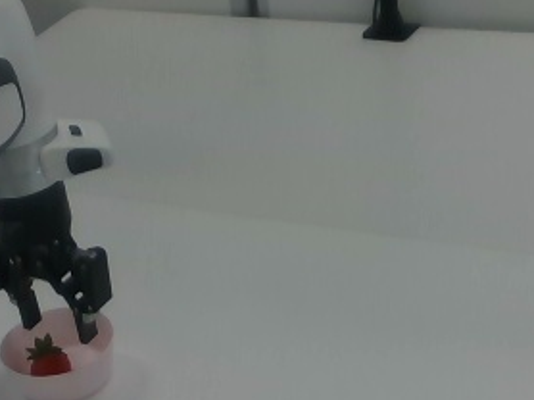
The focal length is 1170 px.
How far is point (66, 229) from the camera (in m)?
1.078
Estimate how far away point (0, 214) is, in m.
1.049
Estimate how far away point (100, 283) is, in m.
1.089
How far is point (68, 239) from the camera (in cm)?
108.2
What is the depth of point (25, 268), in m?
1.115
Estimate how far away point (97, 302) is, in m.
1.091
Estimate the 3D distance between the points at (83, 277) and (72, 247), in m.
0.033
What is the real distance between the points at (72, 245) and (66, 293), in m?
0.046
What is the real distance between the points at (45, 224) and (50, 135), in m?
0.083
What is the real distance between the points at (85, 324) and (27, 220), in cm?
12.9
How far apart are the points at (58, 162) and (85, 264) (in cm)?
9.9
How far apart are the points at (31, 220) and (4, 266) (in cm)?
12.8
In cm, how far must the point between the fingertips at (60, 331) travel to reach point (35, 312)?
3.6
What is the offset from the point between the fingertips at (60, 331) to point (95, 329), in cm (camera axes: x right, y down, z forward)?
3.7, -0.3, -2.7
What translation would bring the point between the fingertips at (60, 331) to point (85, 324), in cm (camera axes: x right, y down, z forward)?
2.9, -0.9, -3.7
